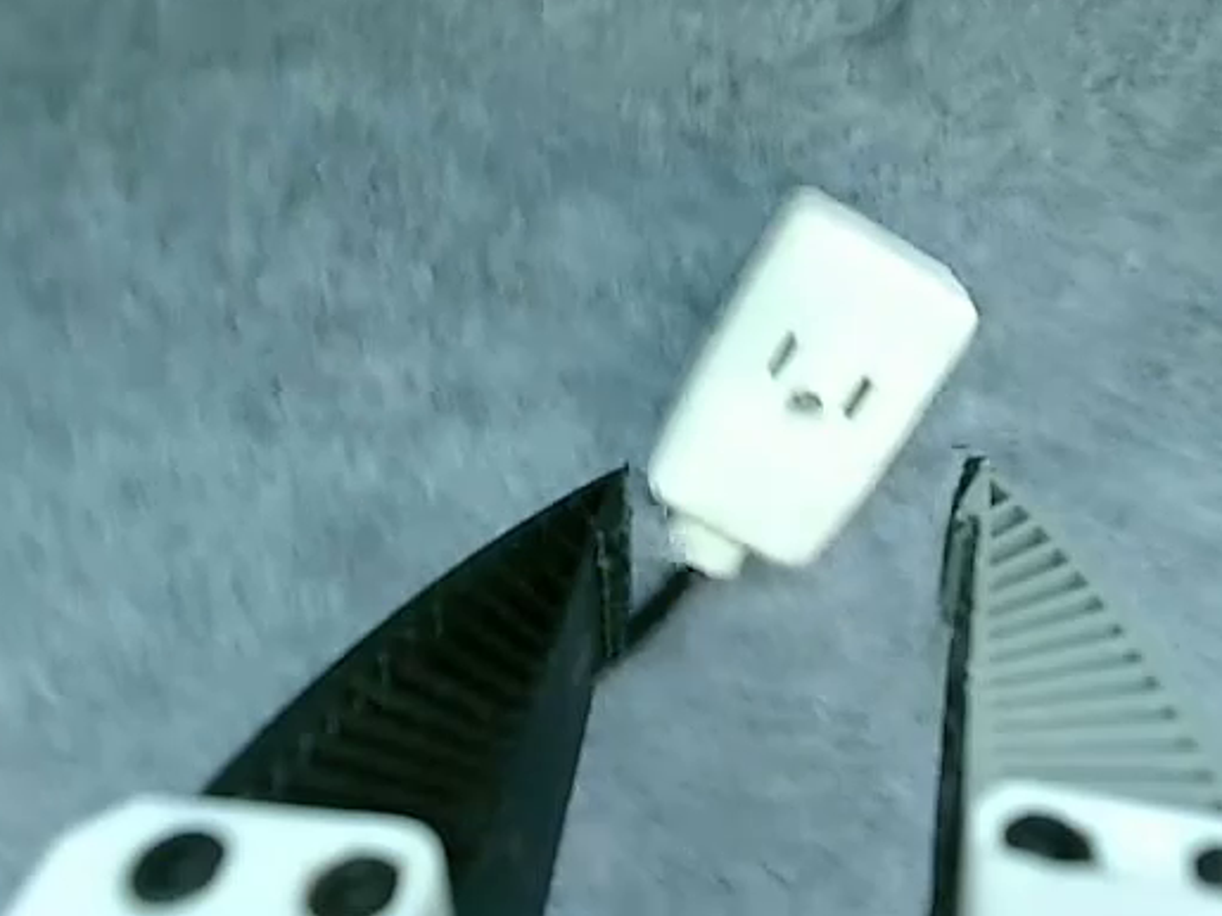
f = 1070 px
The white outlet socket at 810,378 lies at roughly 5.9 in from the camera.
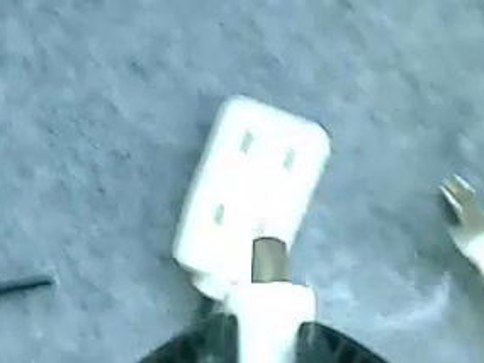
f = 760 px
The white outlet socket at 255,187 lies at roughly 8.3 in from the camera.
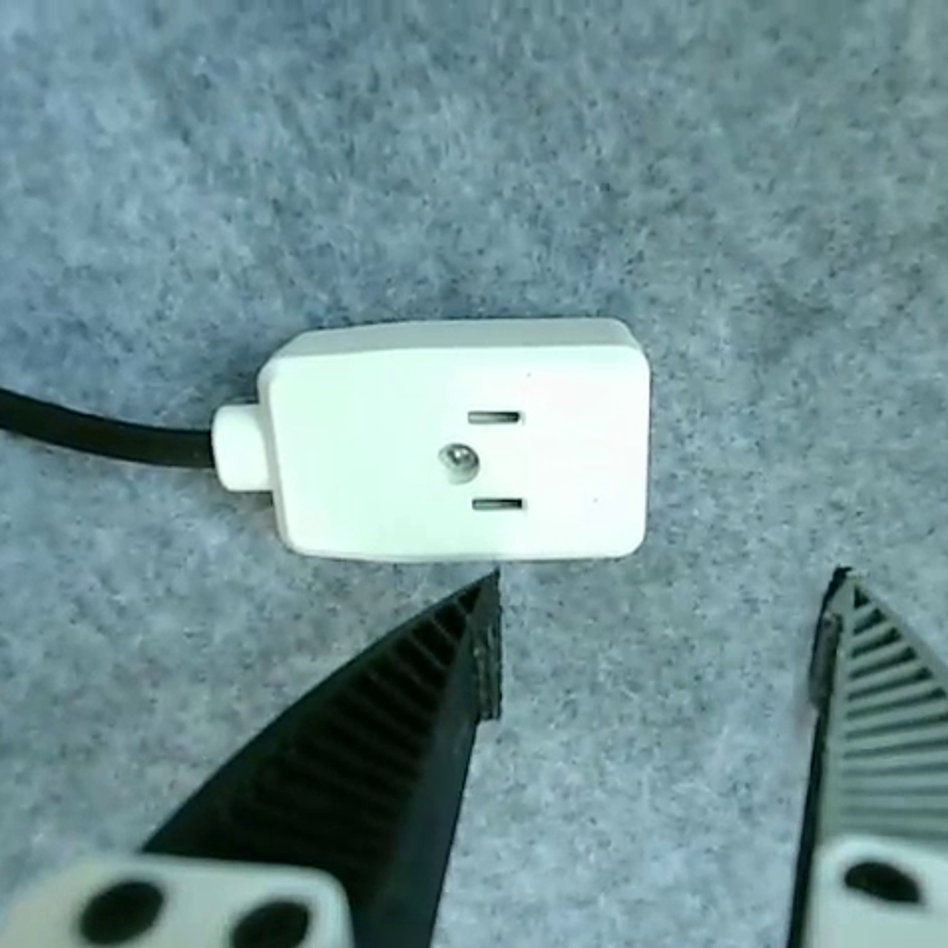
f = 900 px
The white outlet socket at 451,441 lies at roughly 4.6 in from the camera.
